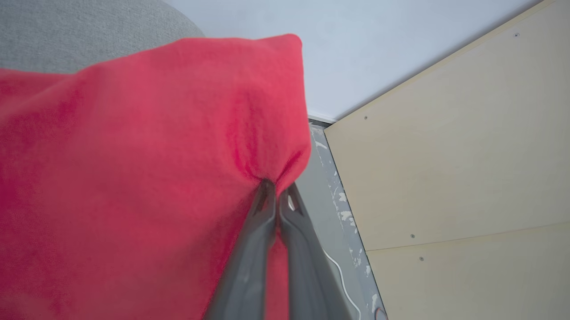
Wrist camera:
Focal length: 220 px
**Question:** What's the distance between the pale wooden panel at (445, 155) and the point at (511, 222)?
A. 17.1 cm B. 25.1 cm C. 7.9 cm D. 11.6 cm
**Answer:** B. 25.1 cm

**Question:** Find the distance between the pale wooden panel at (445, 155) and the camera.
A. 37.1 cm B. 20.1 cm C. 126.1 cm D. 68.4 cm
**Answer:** D. 68.4 cm

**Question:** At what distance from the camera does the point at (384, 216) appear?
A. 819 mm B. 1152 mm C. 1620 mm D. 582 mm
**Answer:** A. 819 mm

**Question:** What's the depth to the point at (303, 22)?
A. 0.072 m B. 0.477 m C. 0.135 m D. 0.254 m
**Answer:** B. 0.477 m

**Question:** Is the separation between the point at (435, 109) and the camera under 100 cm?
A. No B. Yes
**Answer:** B. Yes

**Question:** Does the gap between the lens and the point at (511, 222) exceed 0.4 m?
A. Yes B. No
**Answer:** A. Yes

